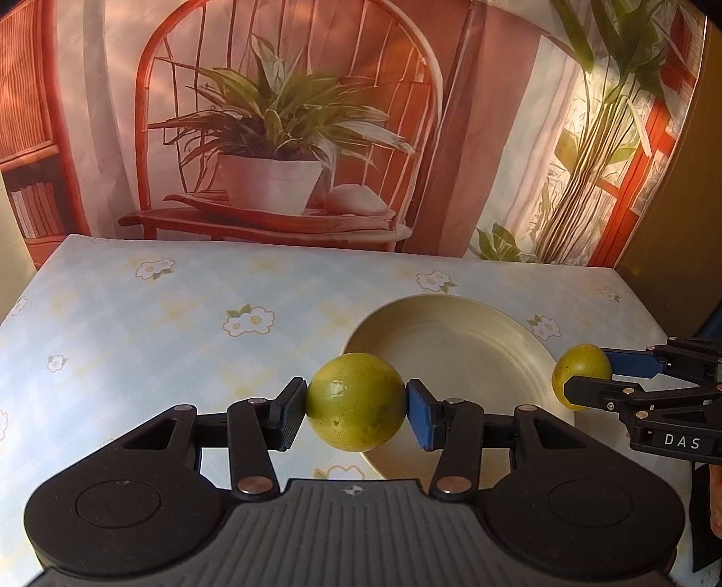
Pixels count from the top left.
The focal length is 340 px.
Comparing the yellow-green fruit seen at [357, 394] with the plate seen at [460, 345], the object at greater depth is the plate.
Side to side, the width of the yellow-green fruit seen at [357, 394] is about 44 millimeters.
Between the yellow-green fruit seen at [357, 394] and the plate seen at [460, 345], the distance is 186 millimeters.
